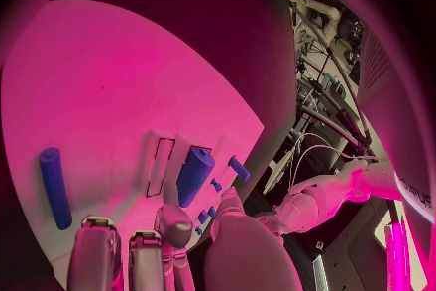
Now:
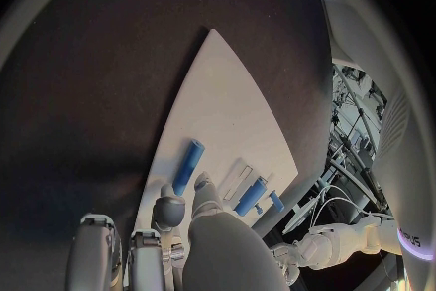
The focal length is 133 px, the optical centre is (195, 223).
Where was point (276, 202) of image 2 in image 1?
[240, 171]
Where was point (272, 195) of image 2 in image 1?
[231, 163]
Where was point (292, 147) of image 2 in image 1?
[246, 94]
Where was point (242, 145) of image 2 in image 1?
[142, 114]
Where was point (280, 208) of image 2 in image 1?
[245, 177]
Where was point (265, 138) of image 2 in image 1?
[186, 88]
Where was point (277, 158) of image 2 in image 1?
[224, 113]
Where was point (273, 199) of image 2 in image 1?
[236, 168]
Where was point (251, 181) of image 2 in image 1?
[180, 159]
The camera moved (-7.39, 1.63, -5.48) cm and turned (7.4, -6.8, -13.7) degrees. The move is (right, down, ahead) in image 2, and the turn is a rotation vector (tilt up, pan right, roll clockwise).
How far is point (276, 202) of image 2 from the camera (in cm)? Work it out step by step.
In image 1: (240, 171)
Lens distortion: too large to triangulate
Depth by eye ~ 27.2 cm
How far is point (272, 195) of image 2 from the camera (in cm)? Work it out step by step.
In image 1: (231, 163)
Lens distortion: too large to triangulate
Depth by eye ~ 28.3 cm
